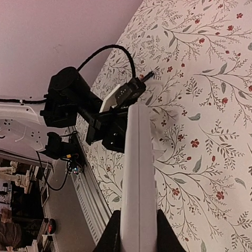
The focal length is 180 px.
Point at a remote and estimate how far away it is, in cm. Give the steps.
Position in the image: (139, 157)
Edge pixels: (123, 177), (154, 177)
Span in pixels = 154 - 123 = 31 px
True span ≈ 1.5 cm
Depth = focal length · true span / span in pixels = 180 · 1.5 / 31 = 8.7 cm
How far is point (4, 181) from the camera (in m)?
3.089
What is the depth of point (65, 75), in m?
0.314
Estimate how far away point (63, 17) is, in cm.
59.6
